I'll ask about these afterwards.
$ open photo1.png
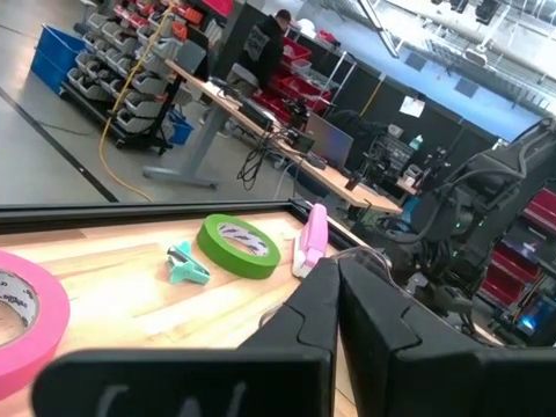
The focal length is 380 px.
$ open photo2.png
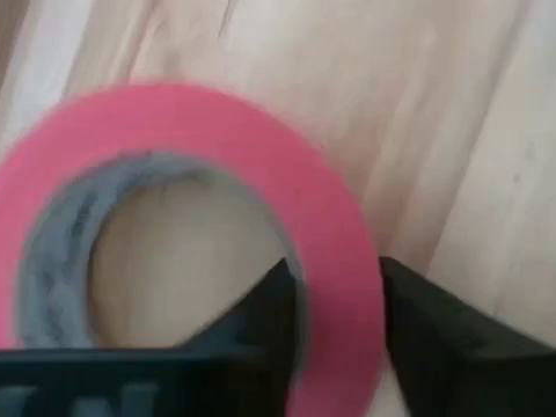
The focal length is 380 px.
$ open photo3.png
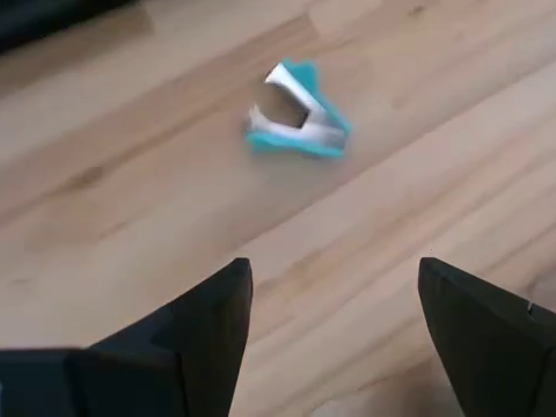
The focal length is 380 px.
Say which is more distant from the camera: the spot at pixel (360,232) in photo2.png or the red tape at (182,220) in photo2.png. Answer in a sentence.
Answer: It's the red tape at (182,220) in photo2.png.
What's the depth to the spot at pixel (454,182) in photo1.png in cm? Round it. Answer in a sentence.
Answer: The camera is 52 cm from the spot at pixel (454,182) in photo1.png.
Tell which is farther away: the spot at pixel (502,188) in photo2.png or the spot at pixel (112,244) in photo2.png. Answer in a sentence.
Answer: The spot at pixel (112,244) in photo2.png is further away.
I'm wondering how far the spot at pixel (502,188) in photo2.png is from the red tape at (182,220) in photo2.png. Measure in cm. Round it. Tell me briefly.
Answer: 9 cm
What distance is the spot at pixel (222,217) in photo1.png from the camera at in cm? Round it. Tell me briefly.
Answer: Around 58 cm.
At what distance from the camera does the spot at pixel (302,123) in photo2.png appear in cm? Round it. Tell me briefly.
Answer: Estimated at 11 cm.
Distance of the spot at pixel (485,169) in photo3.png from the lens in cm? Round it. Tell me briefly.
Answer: 22 cm, roughly.
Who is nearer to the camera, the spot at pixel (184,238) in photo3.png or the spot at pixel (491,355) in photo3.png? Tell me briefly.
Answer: Going with the spot at pixel (491,355) in photo3.png.
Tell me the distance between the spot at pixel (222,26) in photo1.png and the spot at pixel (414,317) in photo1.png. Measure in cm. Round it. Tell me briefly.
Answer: Close to 337 cm.
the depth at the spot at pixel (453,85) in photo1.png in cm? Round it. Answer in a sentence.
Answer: It's roughly 463 cm from the lens.
